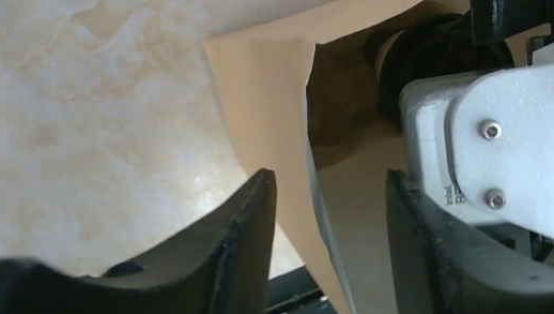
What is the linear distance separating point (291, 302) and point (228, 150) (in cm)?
14.8

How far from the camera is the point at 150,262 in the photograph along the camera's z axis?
81mm

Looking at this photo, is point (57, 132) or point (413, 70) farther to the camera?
point (57, 132)

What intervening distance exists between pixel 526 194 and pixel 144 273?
0.101 meters

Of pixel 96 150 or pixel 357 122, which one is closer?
pixel 96 150

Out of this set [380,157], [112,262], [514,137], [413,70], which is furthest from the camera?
[112,262]

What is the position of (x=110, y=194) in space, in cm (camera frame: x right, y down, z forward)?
(-12.7, 2.8, 37.6)

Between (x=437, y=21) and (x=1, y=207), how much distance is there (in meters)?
0.333

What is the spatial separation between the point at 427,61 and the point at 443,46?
0.044 feet

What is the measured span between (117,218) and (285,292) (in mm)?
155

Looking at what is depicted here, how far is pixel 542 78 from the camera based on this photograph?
0.111 meters

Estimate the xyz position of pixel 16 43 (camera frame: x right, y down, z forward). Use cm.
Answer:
(-18.6, -8.2, 34.7)

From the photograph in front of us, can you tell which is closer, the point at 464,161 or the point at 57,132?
the point at 464,161

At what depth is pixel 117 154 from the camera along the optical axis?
373 mm

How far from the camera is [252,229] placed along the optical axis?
0.106m

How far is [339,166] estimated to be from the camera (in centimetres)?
36.3

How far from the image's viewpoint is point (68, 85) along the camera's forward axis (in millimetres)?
358

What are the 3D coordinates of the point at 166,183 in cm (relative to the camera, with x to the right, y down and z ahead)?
(-8.7, 2.0, 38.4)

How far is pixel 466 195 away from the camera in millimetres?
126

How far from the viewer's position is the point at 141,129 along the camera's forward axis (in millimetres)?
374

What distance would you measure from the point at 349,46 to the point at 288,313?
24.0 cm

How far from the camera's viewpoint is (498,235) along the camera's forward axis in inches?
5.21

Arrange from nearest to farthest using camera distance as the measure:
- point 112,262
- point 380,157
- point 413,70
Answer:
point 413,70 → point 380,157 → point 112,262
